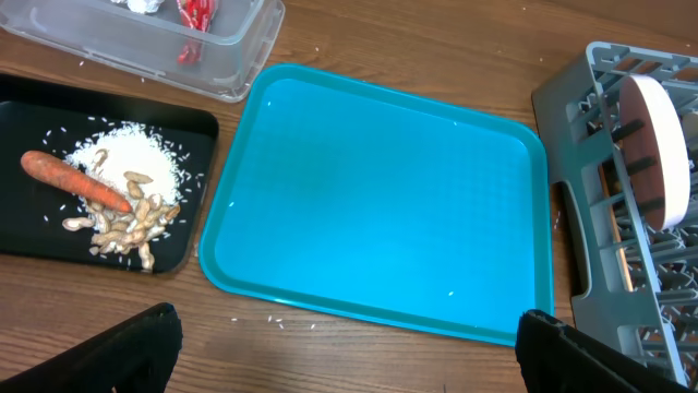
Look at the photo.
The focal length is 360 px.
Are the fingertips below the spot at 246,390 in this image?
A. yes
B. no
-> B
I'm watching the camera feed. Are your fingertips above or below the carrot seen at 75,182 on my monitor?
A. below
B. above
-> A
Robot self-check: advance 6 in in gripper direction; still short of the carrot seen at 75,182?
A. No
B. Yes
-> B
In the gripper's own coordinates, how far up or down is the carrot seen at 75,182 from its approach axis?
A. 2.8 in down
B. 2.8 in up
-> A
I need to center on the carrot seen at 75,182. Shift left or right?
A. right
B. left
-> B
